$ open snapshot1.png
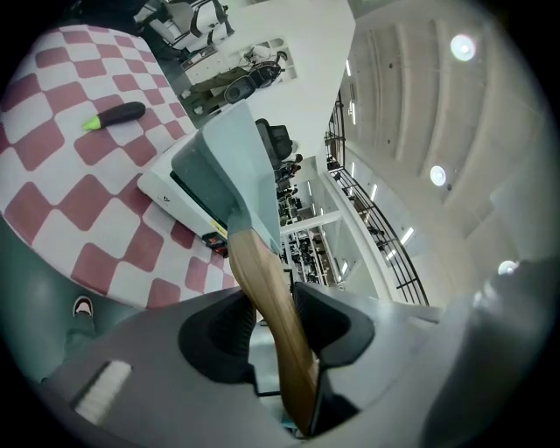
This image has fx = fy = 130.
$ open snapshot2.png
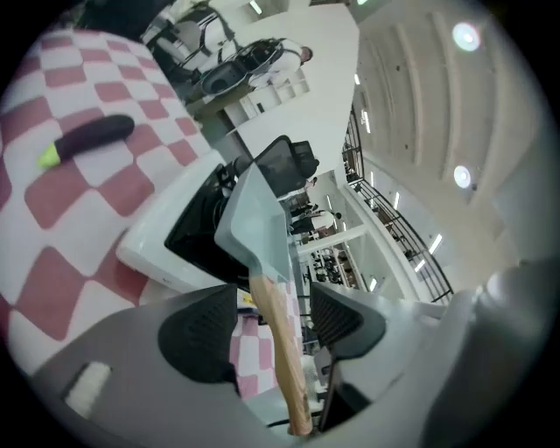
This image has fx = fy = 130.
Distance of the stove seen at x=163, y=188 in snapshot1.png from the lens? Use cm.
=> ~19 centimeters.
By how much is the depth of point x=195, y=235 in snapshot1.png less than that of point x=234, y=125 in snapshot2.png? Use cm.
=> 202 centimeters.
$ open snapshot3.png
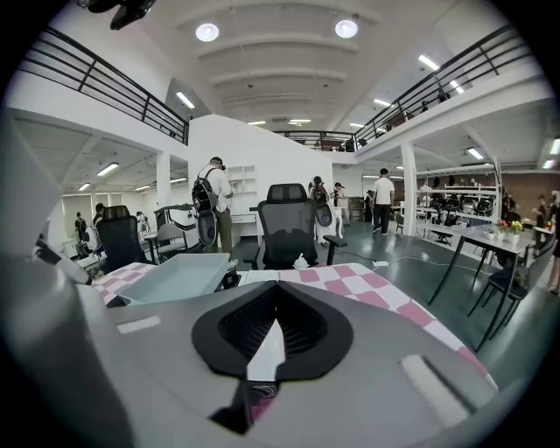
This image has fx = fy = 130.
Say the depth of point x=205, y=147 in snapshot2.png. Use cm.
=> ~35 centimeters.
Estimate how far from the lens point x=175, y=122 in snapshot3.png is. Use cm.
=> ~277 centimeters.
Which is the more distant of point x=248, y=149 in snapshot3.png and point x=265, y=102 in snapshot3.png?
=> Point x=265, y=102 in snapshot3.png.
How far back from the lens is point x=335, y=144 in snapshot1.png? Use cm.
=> ~483 centimeters.
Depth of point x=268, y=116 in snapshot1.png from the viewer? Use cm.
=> ~252 centimeters.
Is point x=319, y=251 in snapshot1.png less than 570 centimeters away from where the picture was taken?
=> Yes.
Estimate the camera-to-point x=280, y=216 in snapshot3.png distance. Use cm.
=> ~116 centimeters.
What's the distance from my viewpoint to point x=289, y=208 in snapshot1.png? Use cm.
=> ~723 centimeters.
